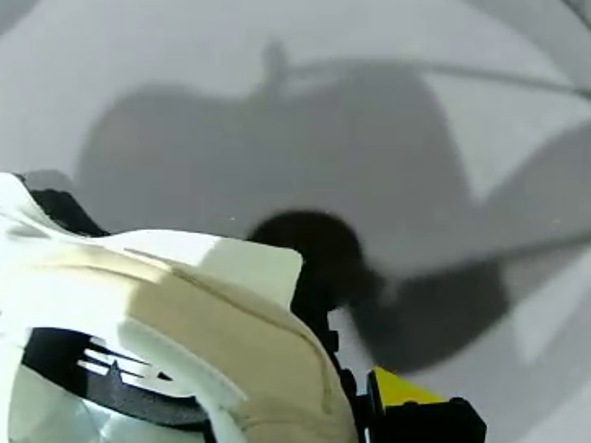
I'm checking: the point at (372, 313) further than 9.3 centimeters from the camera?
yes
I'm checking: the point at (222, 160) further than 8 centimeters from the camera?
yes
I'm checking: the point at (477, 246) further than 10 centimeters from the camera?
yes
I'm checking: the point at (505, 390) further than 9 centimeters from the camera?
yes
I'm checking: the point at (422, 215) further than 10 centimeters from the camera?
yes
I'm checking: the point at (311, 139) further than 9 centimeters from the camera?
yes
